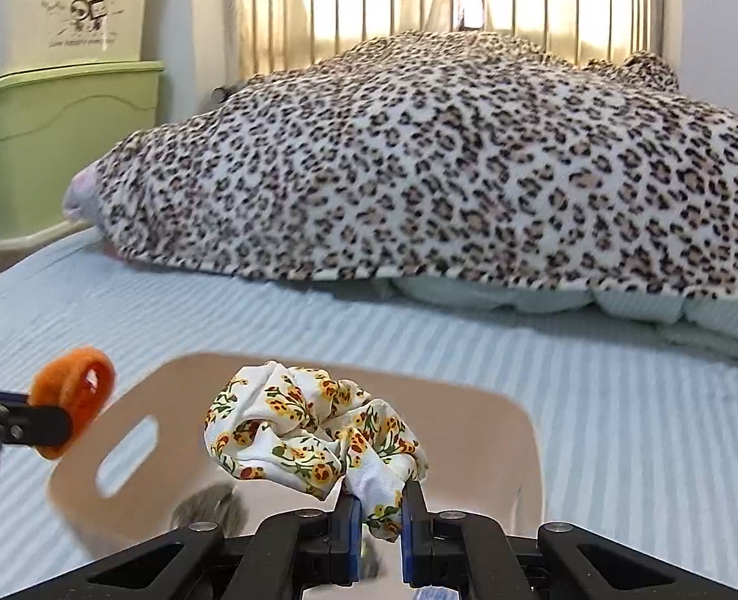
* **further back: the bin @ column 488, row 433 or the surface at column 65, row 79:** The surface at column 65, row 79
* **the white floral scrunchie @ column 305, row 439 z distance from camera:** 12.1 cm
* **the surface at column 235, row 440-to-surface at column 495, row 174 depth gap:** 48.8 cm
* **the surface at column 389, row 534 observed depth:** 11.4 cm
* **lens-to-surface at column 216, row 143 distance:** 82.5 cm
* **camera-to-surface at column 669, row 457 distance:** 40.2 cm
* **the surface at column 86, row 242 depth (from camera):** 109.9 cm
